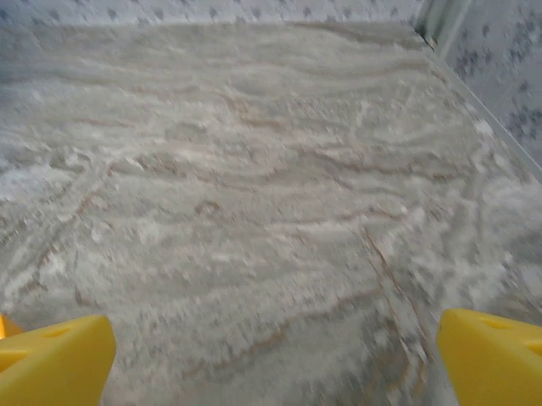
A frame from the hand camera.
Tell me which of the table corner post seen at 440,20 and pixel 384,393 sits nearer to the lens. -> pixel 384,393
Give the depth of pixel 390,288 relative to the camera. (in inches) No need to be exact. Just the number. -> 7
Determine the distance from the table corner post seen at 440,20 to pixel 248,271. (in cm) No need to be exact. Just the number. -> 42
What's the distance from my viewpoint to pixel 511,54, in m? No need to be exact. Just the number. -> 0.34
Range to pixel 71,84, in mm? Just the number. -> 281
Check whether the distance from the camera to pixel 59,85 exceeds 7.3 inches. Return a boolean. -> True
